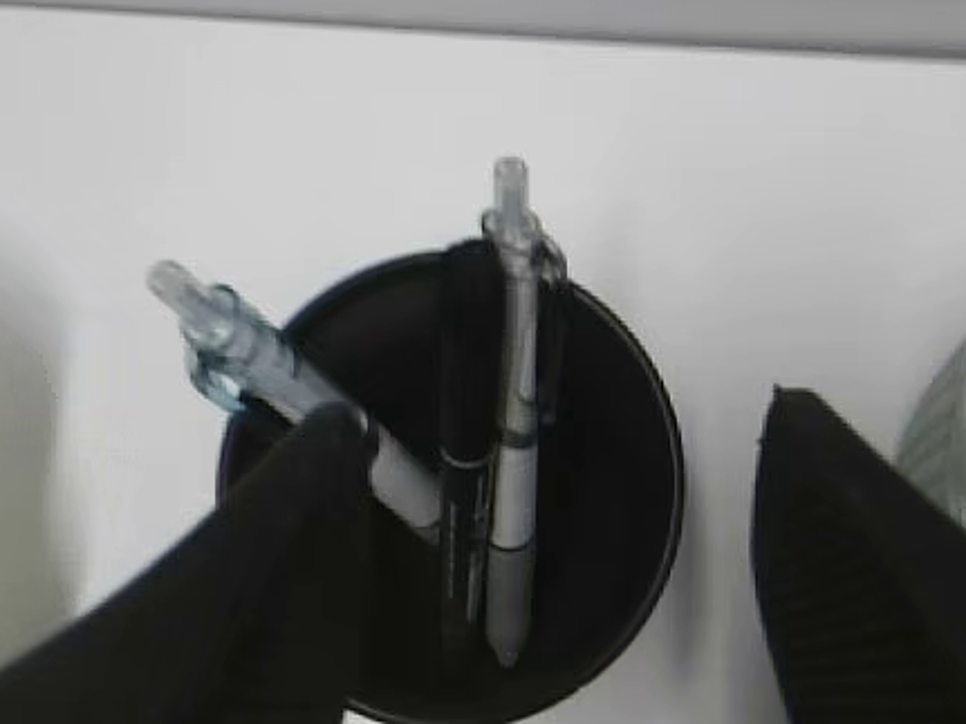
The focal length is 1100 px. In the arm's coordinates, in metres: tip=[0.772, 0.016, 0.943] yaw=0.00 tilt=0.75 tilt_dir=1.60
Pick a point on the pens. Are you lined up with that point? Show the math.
Pens: pixel (507, 409)
Spot straight below the gripper: (571, 548)
Offset right in the image ≈ -0.012 m
Offset up in the image ≈ 0.024 m
Image right, in the arm's axes = (cos(yaw), sin(yaw)) = (cos(0.00), sin(0.00)) = (1.000, 0.000)
Image up, in the arm's axes = (-sin(yaw), cos(yaw)) = (0.000, 1.000)
Move = offset right * image right + offset up * image up = -0.012 * (1.000, 0.000) + 0.024 * (0.000, 1.000) = (-0.012, 0.024) m
Target = tip + move = (0.772, 0.016) + (-0.012, 0.024) = (0.760, 0.040) m
Distance to move = sqrt((-0.012)^2 + 0.024^2) = 0.027 m
Lined up (within 0.02 m)? 0.027 >= 0.02, so no
